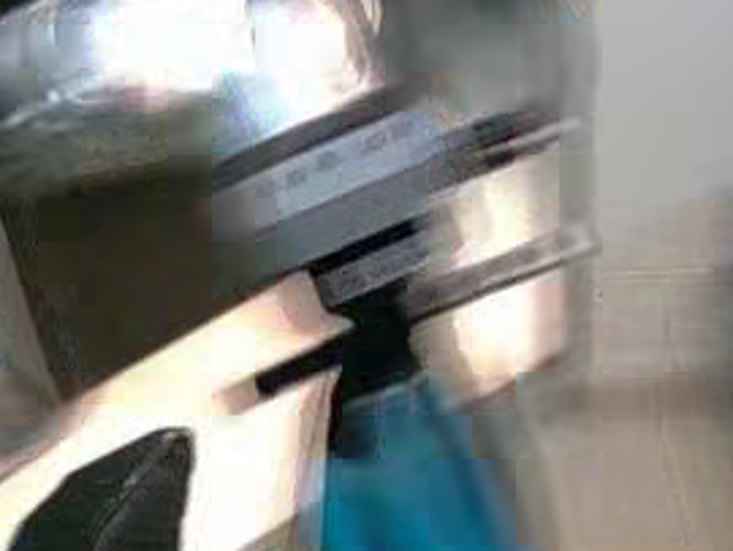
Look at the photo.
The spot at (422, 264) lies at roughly 0.315 metres from the camera.
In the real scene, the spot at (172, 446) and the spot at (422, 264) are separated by 0.209 metres, point to point.
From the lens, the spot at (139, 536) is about 0.097 metres away.
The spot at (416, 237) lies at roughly 0.313 metres from the camera.
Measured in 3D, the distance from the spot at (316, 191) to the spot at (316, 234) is 0.012 metres.
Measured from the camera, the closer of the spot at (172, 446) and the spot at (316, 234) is the spot at (172, 446).
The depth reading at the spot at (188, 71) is 0.348 metres.
